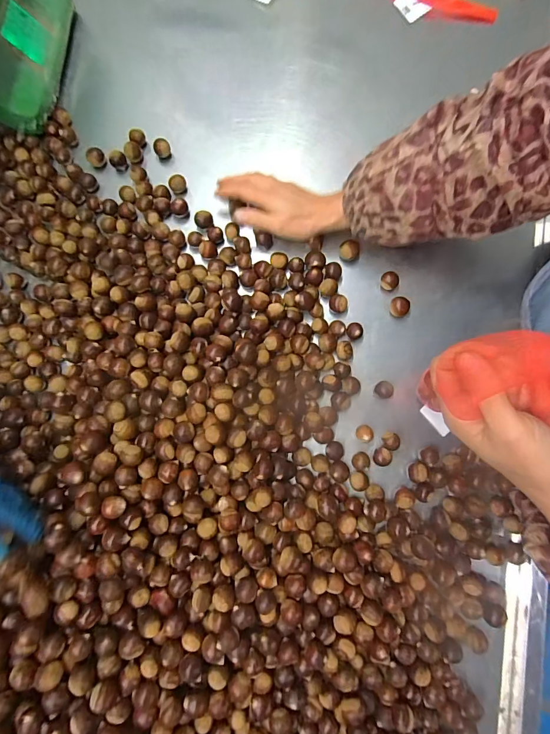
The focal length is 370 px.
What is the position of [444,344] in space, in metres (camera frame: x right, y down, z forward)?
(0.219, -0.029, 0.474)

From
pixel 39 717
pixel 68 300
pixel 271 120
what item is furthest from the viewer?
pixel 271 120

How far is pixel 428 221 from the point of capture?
392mm

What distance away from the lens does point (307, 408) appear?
1.411ft

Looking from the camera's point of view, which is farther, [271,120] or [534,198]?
[271,120]

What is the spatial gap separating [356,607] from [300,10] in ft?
2.58

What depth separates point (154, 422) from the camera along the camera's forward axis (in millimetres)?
411

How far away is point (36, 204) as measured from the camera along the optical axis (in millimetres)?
487

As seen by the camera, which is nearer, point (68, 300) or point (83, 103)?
point (68, 300)

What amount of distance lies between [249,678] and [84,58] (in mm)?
806

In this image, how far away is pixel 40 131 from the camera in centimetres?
49.9

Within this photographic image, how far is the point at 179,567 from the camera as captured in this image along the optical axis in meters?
0.38

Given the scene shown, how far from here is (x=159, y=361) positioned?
1.368 feet

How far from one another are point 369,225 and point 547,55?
190 mm

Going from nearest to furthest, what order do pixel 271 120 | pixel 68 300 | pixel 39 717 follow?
pixel 39 717
pixel 68 300
pixel 271 120

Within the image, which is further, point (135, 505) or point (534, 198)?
point (135, 505)

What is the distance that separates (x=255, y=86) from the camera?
1.704 ft

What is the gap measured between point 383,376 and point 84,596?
1.311 ft

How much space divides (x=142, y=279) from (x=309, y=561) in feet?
1.24

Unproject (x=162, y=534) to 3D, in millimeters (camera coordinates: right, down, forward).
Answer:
(-121, 180, 395)

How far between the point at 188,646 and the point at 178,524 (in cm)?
11.3

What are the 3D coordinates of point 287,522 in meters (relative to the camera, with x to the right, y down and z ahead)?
(0.014, 0.171, 0.403)

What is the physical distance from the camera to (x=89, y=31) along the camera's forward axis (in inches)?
21.56
